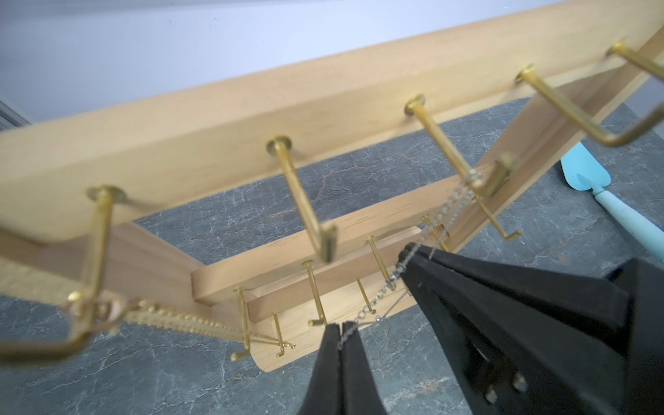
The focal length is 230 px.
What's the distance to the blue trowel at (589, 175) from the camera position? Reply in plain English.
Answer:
Approximately 36.8 cm.
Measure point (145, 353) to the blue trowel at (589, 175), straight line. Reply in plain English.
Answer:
The distance is about 65.9 cm.
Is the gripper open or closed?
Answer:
The gripper looks closed, or nearly so, on a thin chain.
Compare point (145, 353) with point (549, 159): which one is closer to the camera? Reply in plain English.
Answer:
Should be point (549, 159).
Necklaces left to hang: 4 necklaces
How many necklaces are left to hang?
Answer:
4 necklaces
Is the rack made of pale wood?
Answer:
Yes, it is.
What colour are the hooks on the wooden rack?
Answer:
The hooks are gold.
